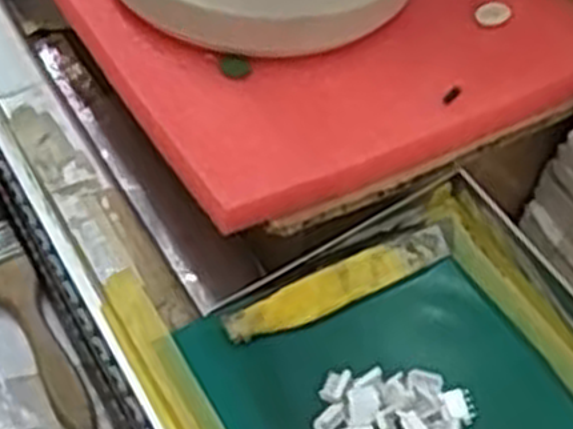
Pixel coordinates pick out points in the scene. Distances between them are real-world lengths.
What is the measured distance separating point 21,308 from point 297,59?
21.4 centimetres

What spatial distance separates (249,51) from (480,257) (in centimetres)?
16.8

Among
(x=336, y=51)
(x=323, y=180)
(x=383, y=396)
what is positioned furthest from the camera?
(x=336, y=51)

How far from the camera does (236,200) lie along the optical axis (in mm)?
520

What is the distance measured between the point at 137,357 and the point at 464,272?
0.175 m

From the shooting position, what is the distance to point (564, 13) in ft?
2.031

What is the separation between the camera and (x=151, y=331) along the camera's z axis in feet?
1.686

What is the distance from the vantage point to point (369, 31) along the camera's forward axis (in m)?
0.608

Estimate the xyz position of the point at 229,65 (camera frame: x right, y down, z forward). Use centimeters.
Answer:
(-3.1, -8.2, 58.6)

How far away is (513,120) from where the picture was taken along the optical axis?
590mm

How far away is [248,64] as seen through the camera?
0.590 m

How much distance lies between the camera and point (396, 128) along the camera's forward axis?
0.564 m

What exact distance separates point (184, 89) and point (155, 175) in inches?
5.28

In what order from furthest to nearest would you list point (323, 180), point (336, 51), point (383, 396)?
point (336, 51) > point (323, 180) > point (383, 396)

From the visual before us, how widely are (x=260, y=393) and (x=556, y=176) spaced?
25.4 centimetres

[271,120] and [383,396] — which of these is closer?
[383,396]

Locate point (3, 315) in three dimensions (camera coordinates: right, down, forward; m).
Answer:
(-0.165, 0.059, 0.620)

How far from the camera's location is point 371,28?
1.970 ft

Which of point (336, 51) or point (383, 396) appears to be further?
point (336, 51)

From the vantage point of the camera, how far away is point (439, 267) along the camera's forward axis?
0.557m

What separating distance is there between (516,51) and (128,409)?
0.298 meters

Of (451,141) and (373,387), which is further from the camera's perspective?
(451,141)

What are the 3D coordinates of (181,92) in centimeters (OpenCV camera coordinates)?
(-5.7, -6.6, 57.4)
